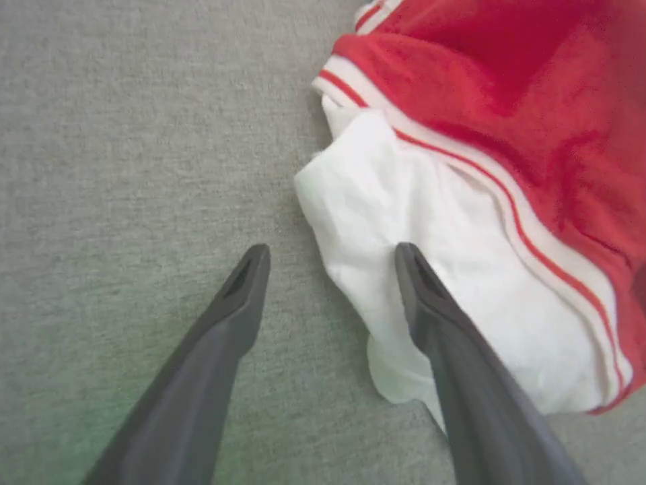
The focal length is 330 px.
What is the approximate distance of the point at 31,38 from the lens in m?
0.12

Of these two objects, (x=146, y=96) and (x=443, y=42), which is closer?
(x=146, y=96)

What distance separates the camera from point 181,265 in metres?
0.11

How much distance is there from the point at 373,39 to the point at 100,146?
12.8 centimetres

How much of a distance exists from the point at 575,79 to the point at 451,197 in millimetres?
77

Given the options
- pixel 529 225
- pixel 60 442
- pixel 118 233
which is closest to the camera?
pixel 60 442

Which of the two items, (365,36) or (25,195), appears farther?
(365,36)

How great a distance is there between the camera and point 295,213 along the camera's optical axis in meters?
0.13

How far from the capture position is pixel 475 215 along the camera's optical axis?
148mm

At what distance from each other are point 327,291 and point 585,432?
0.456ft

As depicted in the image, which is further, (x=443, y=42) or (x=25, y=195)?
(x=443, y=42)

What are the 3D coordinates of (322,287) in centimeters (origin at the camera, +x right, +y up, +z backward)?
(0.0, -1.7, -12.7)

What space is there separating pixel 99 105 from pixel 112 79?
1.4 centimetres

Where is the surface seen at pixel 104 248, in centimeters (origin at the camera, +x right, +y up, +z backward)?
(-7.1, -0.2, -10.7)

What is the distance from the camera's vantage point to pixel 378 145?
13.7 centimetres

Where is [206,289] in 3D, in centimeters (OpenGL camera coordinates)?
(-4.0, -1.6, -11.3)

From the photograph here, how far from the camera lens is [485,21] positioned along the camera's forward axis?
0.15 m

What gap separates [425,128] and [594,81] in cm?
7.4

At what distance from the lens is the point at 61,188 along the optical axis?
108 mm

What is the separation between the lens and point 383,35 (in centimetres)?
15.6

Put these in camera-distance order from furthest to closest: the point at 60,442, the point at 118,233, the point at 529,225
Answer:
the point at 529,225
the point at 118,233
the point at 60,442

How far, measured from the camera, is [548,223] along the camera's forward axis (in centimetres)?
14.9

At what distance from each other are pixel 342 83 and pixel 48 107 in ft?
0.39
